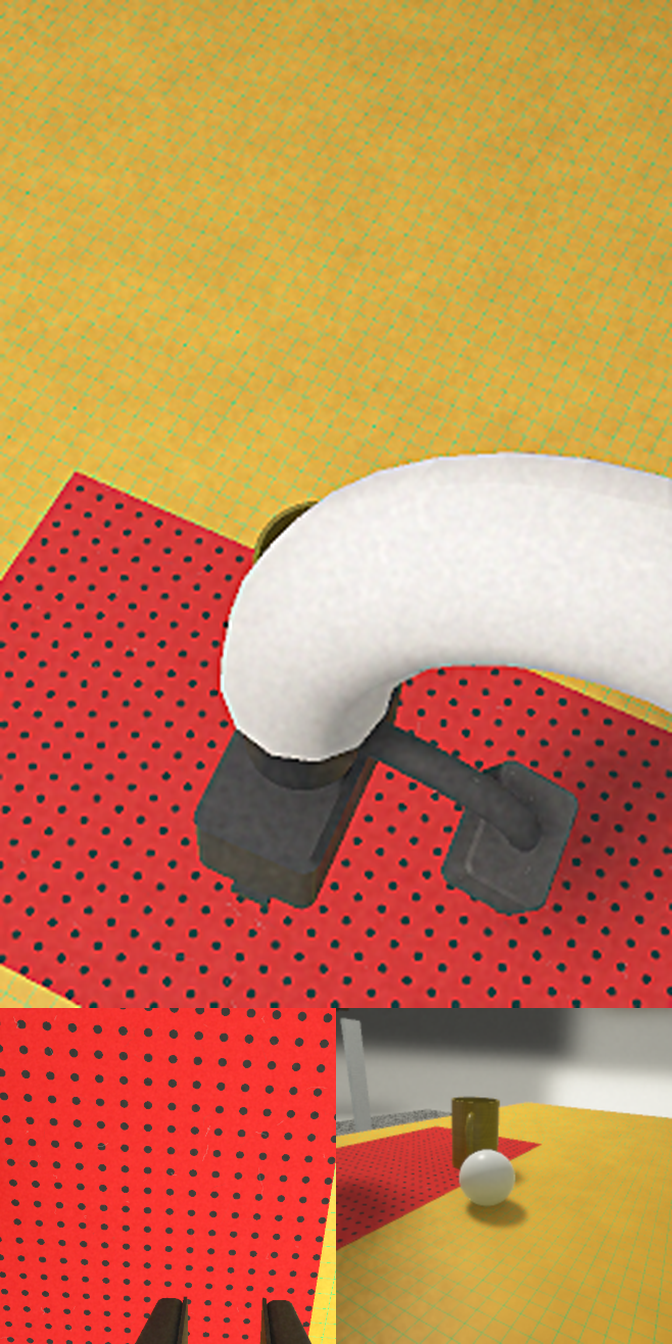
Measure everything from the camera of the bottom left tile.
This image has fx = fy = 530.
1. Checking: how far is pixel (41, 1156) from my camera right now (centimeters)? Reply in plain English.
Roughly 35.7 cm.
2. Determine whether pixel (266, 1136) or pixel (123, 1296) is closer to the camera. Reply in plain English.
Pixel (266, 1136) is closer to the camera.
3. Could you estimate how far pixel (297, 1040) is from the camera (centimeters)? Reply in plain English.
Close to 30.7 cm.
4. Tell me the distance from the viewpoint to pixel (293, 1260). Answer in centimeters. Reply in plain English.
It's roughly 37.1 cm from the lens.
5. Estimate, in the real 3D scene, the distance from pixel (29, 1231) to pixel (41, 1156). Answer in centimeters. Reply in plain English.
roughly 5.8 cm
6. If you stretched a string from pixel (293, 1260) straight to pixel (297, 1040), how long would it be (centimeters)? Reply in plain English.
My estimate is 15.5 cm.
7. Depth reading at pixel (29, 1231) (centimeters)? Reply in plain English.
Maybe 38.3 cm.
